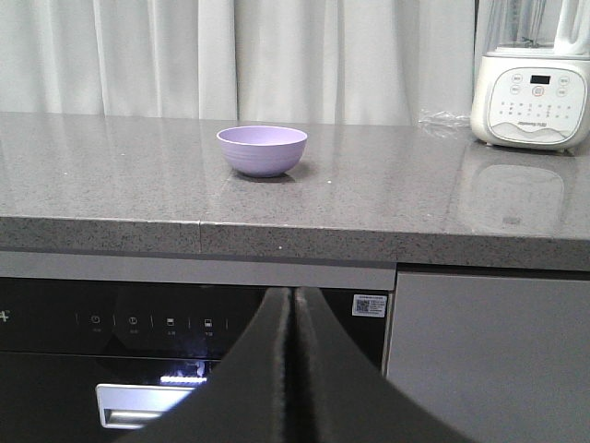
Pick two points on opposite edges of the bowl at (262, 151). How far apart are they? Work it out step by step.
Actual span ~ 11.3 cm
Opposite edges: (222, 151), (302, 151)
Span in pixels = 302 - 222 = 80 px
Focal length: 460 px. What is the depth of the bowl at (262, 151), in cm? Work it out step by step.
Depth = focal length * actual span / span in pixels = 460 * 11.3 / 80 = 65.0 cm
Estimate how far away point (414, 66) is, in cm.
107.3
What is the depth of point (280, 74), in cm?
108.0
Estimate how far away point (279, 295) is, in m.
0.110
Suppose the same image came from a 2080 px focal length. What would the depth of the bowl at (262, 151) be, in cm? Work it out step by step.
Depth = focal length * actual span / span in pixels = 2080 * 11.3 / 80 = 293.8 cm
